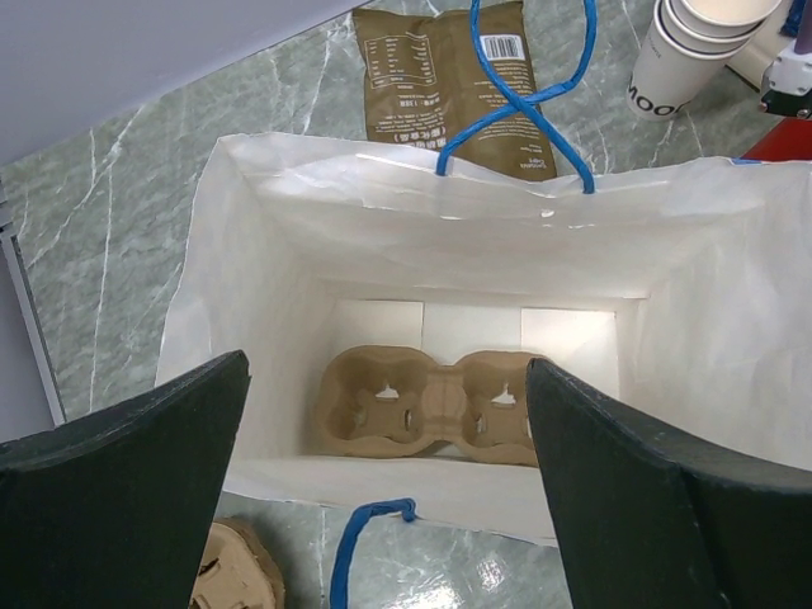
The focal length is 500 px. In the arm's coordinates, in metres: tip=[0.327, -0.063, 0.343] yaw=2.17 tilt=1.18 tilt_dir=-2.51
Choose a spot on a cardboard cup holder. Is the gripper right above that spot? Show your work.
Cardboard cup holder: pixel (390, 402)
Spot straight below the gripper: (420, 426)
Offset right in the picture ≈ -0.030 m
Offset up in the picture ≈ 0.024 m
Picture right, in the arm's axes = (cos(yaw), sin(yaw)) = (cos(2.17), sin(2.17)) = (-0.564, 0.826)
Picture up, in the arm's axes = (-sin(yaw), cos(yaw)) = (-0.826, -0.564)
Move = offset right × picture right + offset up × picture up = -0.030 × (-0.564, 0.826) + 0.024 × (-0.826, -0.564) = (-0.003, -0.038) m
Goal = tip + move = (0.327, -0.063) + (-0.003, -0.038) = (0.324, -0.101) m
Distance to move = √((-0.003)² + (-0.038)²) = 0.038 m
Lined up (within 0.02 m)? 0.038 ≥ 0.02, so no
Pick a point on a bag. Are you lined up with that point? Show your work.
Bag: pixel (661, 286)
Spot straight below the gripper: (420, 426)
Offset right in the picture ≈ 0.181 m
Offset up in the picture ≈ 0.099 m
Picture right, in the arm's axes = (cos(yaw), sin(yaw)) = (cos(2.17), sin(2.17)) = (-0.564, 0.826)
Picture up, in the arm's axes = (-sin(yaw), cos(yaw)) = (-0.826, -0.564)
Move = offset right × picture right + offset up × picture up = 0.181 × (-0.564, 0.826) + 0.099 × (-0.826, -0.564) = (-0.184, 0.094) m
Goal = tip + move = (0.327, -0.063) + (-0.184, 0.094) = (0.143, 0.031) m
Distance to move = √((-0.184)² + 0.094²) = 0.207 m
Lined up (within 0.02 m)? 0.207 ≥ 0.02, so no
